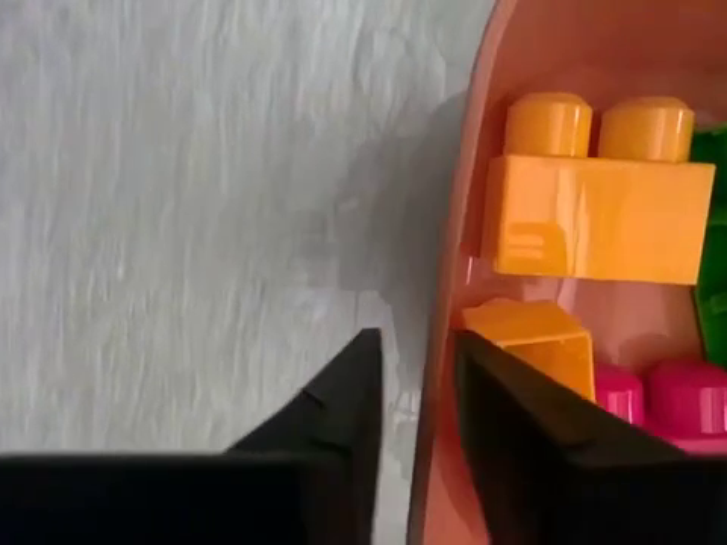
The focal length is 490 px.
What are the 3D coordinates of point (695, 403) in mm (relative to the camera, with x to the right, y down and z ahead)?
(118, 46, 171)

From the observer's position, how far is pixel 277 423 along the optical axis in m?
0.07

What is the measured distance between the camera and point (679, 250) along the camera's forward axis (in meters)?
0.15

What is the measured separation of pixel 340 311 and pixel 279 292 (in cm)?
2.6

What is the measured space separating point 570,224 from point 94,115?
0.594ft

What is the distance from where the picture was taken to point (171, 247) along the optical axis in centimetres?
20.0

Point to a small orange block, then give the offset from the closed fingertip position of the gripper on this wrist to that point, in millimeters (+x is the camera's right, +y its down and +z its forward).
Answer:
[536, 341], offset (39, 1, 31)

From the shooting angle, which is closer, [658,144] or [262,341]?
[658,144]

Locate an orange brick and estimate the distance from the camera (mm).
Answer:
[599,212], 151 mm

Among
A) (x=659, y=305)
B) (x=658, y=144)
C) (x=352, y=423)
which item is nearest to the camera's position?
(x=352, y=423)

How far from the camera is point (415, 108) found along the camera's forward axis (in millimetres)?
184

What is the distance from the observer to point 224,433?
21.4cm

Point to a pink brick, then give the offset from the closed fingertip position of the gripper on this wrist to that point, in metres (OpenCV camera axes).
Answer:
[674, 401], offset (0.101, 0.028, 0.066)

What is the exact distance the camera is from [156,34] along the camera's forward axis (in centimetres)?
18.5

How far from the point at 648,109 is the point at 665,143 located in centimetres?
1.1

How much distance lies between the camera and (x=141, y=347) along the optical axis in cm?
20.9

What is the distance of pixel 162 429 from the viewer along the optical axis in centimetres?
21.5

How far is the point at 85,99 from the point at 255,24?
0.07 m

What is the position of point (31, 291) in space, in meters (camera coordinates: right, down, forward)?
(-0.142, 0.008, 0.207)
